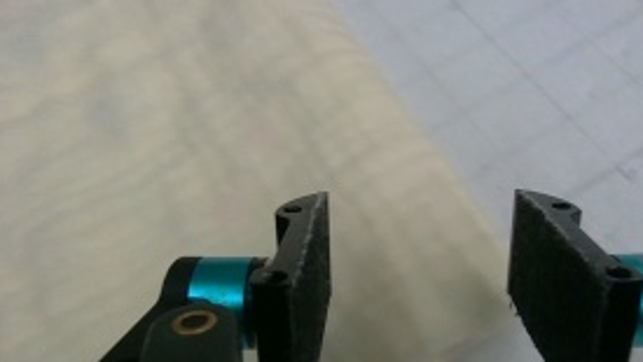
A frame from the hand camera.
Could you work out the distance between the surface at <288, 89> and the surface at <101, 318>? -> About 8.9 centimetres.
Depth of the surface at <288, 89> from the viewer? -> About 17.2 centimetres.
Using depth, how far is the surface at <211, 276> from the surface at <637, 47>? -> About 14.6 centimetres.
